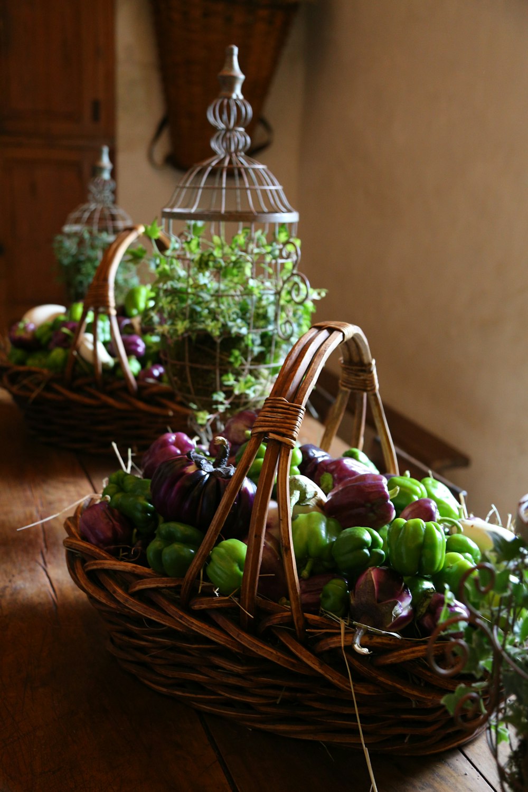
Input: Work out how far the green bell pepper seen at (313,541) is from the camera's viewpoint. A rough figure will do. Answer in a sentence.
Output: I'd estimate 1.2 meters.
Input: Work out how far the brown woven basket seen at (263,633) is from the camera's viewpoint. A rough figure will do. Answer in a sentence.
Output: I'd estimate 1.1 meters.
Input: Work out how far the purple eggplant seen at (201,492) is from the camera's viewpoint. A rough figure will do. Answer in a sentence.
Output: I'd estimate 1.2 meters.
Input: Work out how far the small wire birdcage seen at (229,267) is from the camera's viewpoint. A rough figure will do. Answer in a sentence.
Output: I'd estimate 1.7 meters.
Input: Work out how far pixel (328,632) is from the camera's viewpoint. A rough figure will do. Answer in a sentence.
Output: I'd estimate 1.1 meters.
